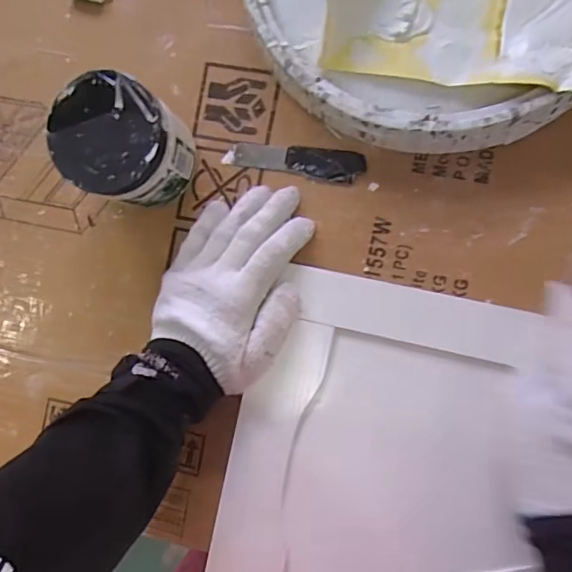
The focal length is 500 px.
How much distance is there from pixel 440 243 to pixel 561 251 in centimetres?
8.5

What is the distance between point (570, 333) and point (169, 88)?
342 millimetres

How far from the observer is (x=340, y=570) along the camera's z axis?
0.370 metres

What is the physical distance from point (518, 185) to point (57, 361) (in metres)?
0.395

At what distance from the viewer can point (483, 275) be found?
370mm

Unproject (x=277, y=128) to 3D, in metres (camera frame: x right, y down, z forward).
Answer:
(-0.007, -0.124, 0.392)

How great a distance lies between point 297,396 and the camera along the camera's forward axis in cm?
38.1

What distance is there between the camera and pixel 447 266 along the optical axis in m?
0.375

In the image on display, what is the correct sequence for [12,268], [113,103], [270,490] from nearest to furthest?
[113,103] → [270,490] → [12,268]

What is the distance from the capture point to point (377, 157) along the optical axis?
1.249 ft

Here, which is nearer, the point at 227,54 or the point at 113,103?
the point at 113,103

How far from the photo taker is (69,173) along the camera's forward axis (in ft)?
1.111

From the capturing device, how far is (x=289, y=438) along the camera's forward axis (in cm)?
38.0

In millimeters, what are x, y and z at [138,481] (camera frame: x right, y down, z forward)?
(-83, 111, 282)

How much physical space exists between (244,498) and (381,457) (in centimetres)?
10.9

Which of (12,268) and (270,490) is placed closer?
(270,490)

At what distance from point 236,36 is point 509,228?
0.256m

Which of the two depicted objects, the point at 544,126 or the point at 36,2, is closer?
the point at 544,126

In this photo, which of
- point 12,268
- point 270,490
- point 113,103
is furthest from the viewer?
point 12,268

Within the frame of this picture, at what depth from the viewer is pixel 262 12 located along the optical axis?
1.179ft

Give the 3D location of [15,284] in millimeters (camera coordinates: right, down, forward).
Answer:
(-232, -1, 426)

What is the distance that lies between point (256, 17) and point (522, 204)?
23.6 centimetres

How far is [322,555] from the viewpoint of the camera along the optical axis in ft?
1.226
